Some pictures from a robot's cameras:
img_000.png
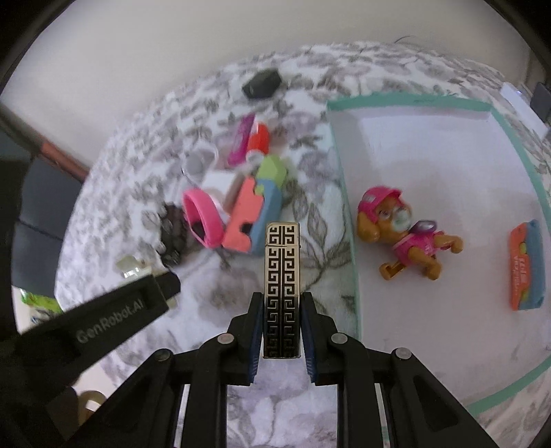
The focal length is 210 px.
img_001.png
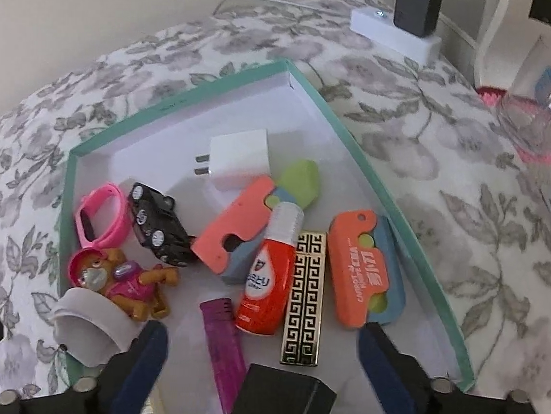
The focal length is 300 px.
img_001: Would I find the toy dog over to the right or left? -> left
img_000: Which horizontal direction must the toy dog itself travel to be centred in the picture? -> left
